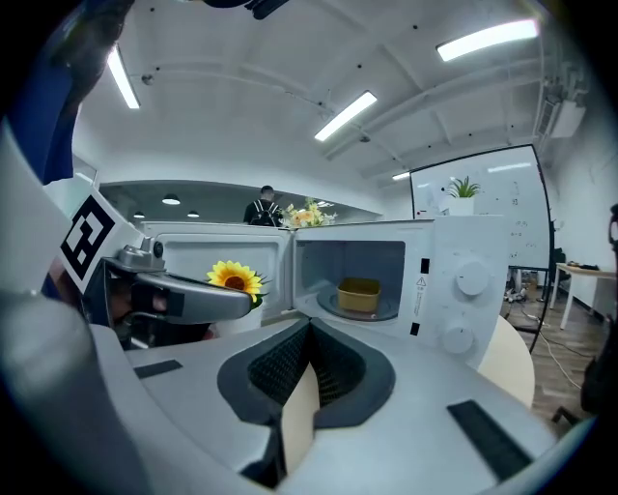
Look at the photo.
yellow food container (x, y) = [359, 295]
